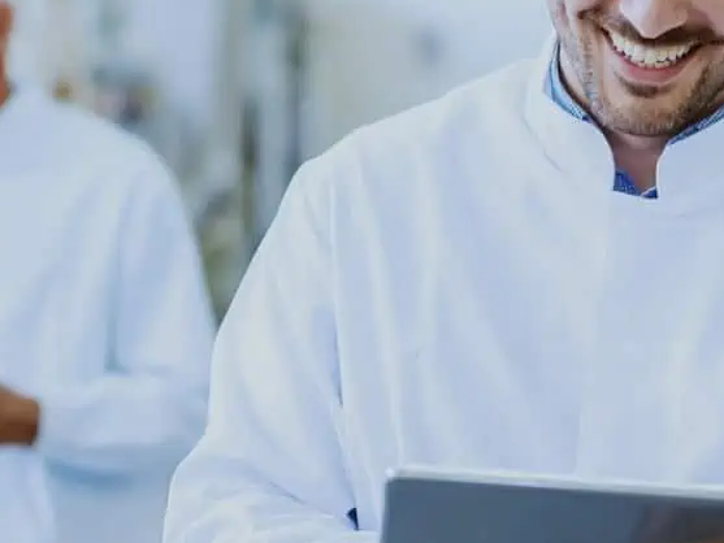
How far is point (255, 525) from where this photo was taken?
1.07 metres

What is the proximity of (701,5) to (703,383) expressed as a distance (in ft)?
0.71

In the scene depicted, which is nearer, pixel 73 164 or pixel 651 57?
pixel 651 57

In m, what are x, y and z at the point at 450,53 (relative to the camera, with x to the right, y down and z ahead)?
(0.26, -0.64, 5.45)

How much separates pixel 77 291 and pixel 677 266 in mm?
848

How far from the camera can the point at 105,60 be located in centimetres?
350

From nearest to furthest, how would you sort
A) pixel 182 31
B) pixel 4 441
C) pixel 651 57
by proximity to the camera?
pixel 651 57
pixel 4 441
pixel 182 31

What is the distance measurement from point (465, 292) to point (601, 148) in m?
0.12

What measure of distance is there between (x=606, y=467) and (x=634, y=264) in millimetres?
122

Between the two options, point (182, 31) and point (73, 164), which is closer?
point (73, 164)

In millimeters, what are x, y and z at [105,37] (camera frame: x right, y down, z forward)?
(-497, -457, 3621)

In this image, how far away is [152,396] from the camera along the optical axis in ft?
5.66

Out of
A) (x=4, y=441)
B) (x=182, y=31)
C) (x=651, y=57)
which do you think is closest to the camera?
(x=651, y=57)

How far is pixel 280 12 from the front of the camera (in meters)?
3.54

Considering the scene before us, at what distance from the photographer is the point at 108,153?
1850 millimetres

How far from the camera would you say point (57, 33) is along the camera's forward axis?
215 centimetres

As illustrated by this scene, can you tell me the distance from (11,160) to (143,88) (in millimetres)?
1501

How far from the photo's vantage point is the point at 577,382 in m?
1.09

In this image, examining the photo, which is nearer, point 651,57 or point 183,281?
point 651,57

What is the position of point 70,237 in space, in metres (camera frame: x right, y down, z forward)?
(-0.28, -0.03, 1.81)

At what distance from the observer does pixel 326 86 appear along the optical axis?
17.7 feet

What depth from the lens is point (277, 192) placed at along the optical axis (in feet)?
12.4

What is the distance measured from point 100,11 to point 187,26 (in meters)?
0.54
